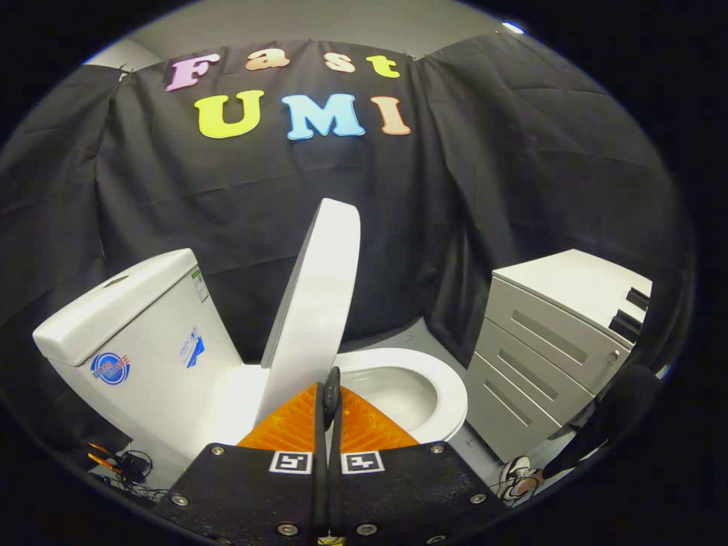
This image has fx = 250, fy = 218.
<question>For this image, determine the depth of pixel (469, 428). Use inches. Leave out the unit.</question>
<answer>23.2</answer>
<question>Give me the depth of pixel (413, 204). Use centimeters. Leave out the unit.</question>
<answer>116.0</answer>
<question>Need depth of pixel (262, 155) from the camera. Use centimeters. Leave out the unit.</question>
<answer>85.2</answer>
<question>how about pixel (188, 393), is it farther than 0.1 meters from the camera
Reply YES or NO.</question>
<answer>YES</answer>
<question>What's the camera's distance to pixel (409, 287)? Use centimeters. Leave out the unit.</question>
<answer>125.0</answer>
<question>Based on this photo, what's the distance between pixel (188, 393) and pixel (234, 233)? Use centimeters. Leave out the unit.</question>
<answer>78.8</answer>
